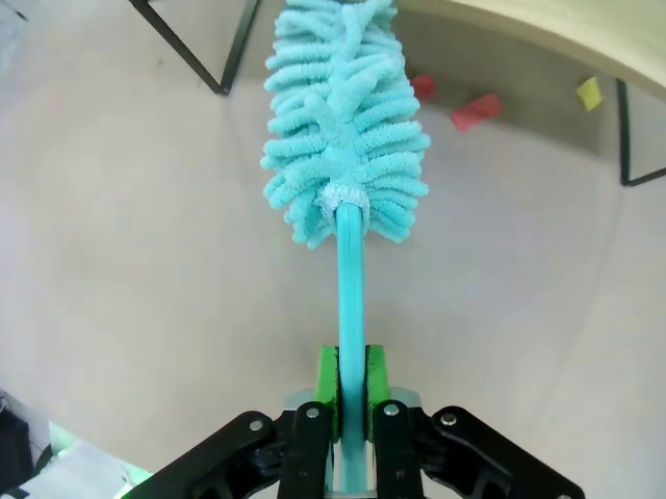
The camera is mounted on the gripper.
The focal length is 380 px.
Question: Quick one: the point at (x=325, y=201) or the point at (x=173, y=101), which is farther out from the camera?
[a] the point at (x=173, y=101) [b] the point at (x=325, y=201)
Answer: a

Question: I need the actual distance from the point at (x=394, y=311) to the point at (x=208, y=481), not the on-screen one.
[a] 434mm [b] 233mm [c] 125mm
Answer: b

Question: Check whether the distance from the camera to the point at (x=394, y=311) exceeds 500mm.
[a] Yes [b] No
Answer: b

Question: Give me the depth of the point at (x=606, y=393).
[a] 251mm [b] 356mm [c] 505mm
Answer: a

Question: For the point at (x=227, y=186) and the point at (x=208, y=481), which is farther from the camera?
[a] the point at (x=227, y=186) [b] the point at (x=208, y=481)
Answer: a

